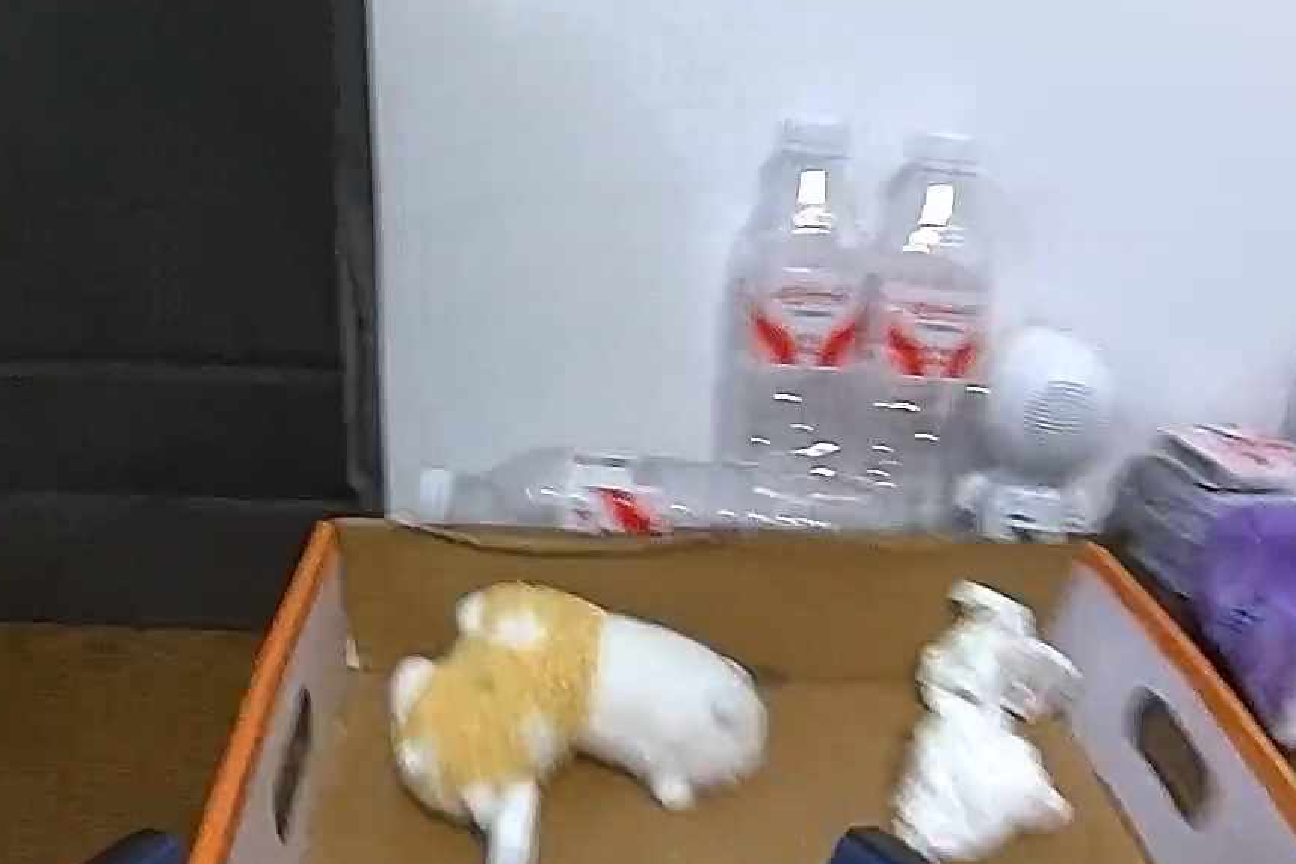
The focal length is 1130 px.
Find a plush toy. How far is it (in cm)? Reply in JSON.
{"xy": [546, 674], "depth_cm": 39.5}
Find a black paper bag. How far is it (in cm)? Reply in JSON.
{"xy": [101, 162], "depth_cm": 43.1}
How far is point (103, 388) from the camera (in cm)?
47.3
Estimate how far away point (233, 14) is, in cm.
40.4
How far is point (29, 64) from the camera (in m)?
0.413
